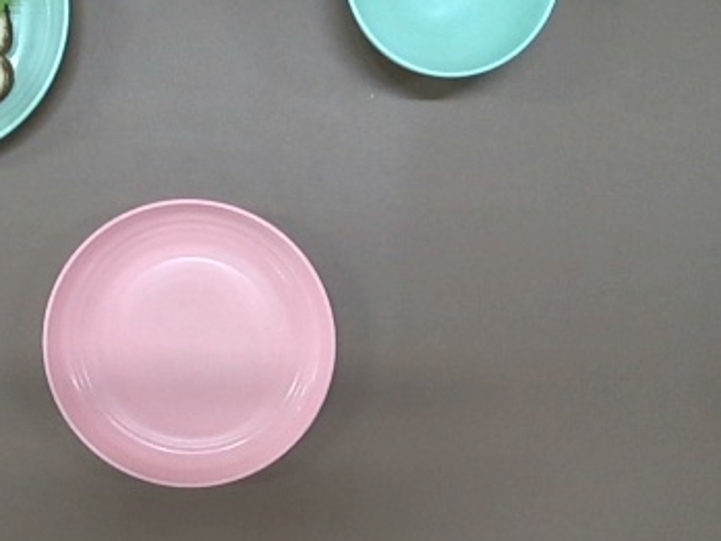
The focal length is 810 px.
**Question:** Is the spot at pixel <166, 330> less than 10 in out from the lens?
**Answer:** no

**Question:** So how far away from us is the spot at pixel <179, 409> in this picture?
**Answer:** 55.8 cm

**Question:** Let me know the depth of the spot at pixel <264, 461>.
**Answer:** 54.8 cm

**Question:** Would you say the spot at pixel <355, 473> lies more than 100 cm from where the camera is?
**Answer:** no

